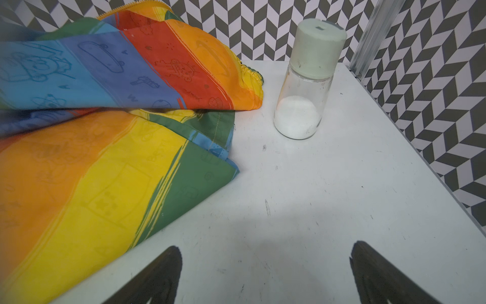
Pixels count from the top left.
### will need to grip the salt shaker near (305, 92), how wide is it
~50 mm

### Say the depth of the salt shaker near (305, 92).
~189 mm

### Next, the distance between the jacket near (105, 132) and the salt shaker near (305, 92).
~212 mm

